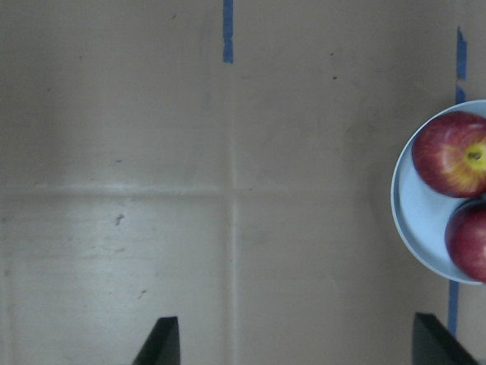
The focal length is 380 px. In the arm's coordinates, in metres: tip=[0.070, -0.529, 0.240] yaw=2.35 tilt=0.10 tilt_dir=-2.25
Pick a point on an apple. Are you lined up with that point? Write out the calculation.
Apple: pixel (458, 149)
Where the gripper would land: (281, 241)
Offset right in the picture ~ 0.147 m
Offset up in the picture ~ 0.084 m
Picture right, in the arm's axes = (cos(yaw), sin(yaw)) = (cos(2.35), sin(2.35)) = (-0.703, 0.711)
Picture up, in the arm's axes = (-sin(yaw), cos(yaw)) = (-0.711, -0.703)
Move = offset right * picture right + offset up * picture up = 0.147 * (-0.703, 0.711) + 0.084 * (-0.711, -0.703) = (-0.163, 0.045) m
Target = tip + move = (0.070, -0.529) + (-0.163, 0.045) = (-0.093, -0.484) m
Length of the move = sqrt((-0.163)**2 + 0.045**2) = 0.169 m
Lined up (within 0.02 m)? 0.169 >= 0.02, so no
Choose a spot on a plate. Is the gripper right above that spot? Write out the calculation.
Plate: pixel (422, 211)
Where the gripper would land: (281, 241)
Offset right in the picture ~ 0.142 m
Offset up in the picture ~ 0.028 m
Picture right, in the arm's axes = (cos(yaw), sin(yaw)) = (cos(2.35), sin(2.35)) = (-0.703, 0.711)
Picture up, in the arm's axes = (-sin(yaw), cos(yaw)) = (-0.711, -0.703)
Move = offset right * picture right + offset up * picture up = 0.142 * (-0.703, 0.711) + 0.028 * (-0.711, -0.703) = (-0.120, 0.081) m
Target = tip + move = (0.070, -0.529) + (-0.120, 0.081) = (-0.050, -0.448) m
Length of the move = sqrt((-0.120)**2 + 0.081**2) = 0.145 m
Lined up (within 0.02 m)? 0.145 >= 0.02, so no
